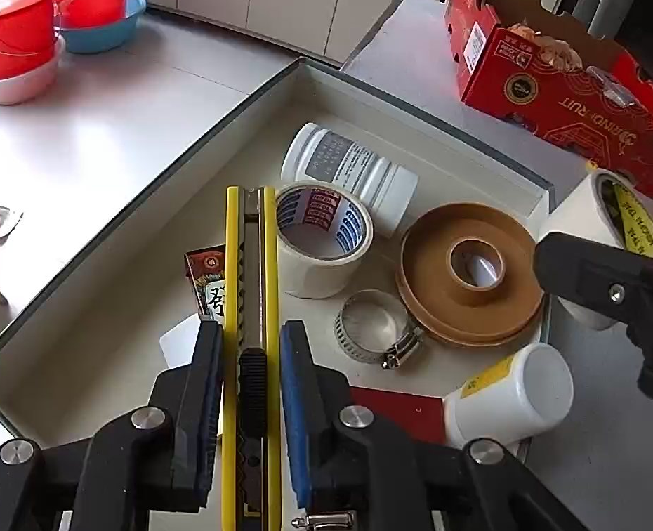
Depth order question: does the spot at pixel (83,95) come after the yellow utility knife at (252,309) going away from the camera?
Yes.
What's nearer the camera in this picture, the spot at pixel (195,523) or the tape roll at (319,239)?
The spot at pixel (195,523).
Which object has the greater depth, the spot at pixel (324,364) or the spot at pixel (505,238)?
The spot at pixel (505,238).
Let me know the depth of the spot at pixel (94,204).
About 83.6 centimetres.
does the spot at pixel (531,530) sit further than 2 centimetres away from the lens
Yes.
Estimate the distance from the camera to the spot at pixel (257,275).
About 12.9 centimetres.
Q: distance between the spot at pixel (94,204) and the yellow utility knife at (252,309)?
About 87.0 centimetres.
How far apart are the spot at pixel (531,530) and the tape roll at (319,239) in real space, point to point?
About 18.7 centimetres.
